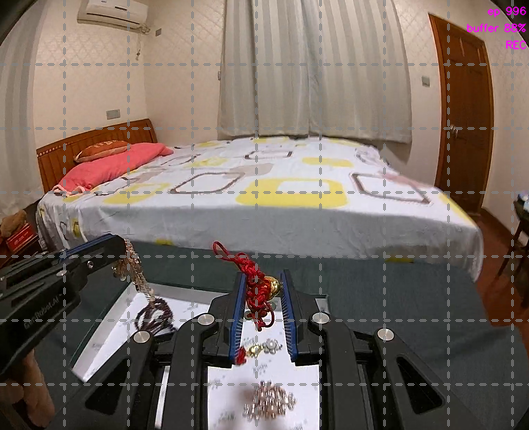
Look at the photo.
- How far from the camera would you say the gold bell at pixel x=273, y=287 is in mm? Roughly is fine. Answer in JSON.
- {"value_mm": 125}
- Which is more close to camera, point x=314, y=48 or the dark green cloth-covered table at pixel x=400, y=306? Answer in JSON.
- {"value": "dark green cloth-covered table at pixel x=400, y=306"}
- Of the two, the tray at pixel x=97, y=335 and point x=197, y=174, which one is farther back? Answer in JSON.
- {"value": "point x=197, y=174"}
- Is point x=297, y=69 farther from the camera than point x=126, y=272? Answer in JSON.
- {"value": true}
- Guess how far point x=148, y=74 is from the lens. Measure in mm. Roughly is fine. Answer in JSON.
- {"value_mm": 1677}
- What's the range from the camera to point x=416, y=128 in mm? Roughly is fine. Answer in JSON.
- {"value_mm": 1387}
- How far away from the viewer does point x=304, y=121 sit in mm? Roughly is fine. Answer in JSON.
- {"value_mm": 1572}
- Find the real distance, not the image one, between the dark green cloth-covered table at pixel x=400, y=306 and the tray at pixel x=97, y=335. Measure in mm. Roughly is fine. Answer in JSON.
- {"value_mm": 474}
